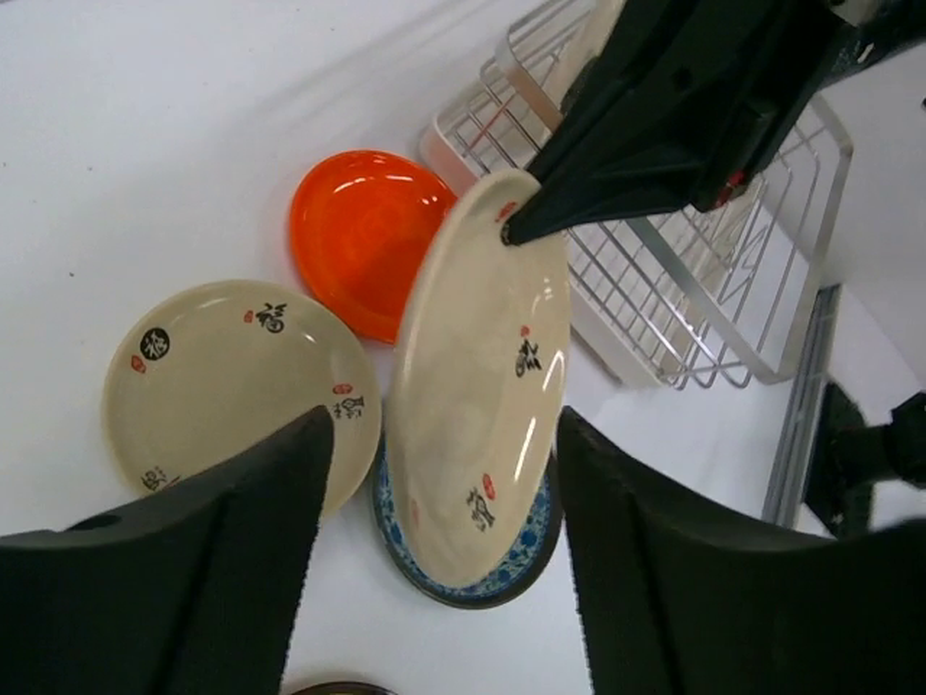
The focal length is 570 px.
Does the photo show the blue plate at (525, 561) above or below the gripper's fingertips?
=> The blue plate at (525, 561) appears below the gripper's fingertips in the photo.
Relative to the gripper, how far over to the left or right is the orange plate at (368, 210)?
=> For the orange plate at (368, 210): 6.5 centimeters left.
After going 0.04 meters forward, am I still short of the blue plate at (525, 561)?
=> yes
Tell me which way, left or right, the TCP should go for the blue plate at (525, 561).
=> My answer: right.
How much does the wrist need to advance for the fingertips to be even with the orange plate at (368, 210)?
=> The orange plate at (368, 210) is 25.6 centimeters ahead.
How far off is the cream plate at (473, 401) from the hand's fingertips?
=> It's 7.6 centimeters.
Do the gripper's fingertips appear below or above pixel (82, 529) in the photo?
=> In the photo, the gripper's fingertips are above pixel (82, 529).
